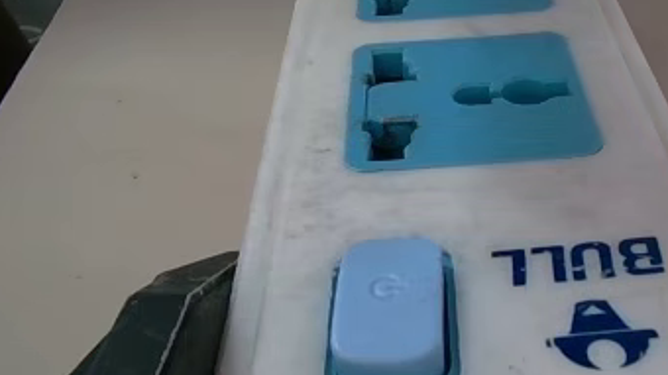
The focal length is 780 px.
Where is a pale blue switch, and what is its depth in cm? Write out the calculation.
Location: (388, 346)
Endpoints: (333, 316), (443, 316)
Size in pixels = 443 - 333 = 110 px
Actual size ≈ 1.0 cm
Depth = focal length · actual size / size in pixels = 780 · 1.0 / 110 = 7.1 cm
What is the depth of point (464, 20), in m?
0.117
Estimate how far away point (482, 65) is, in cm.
10.7
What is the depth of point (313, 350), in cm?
7.3
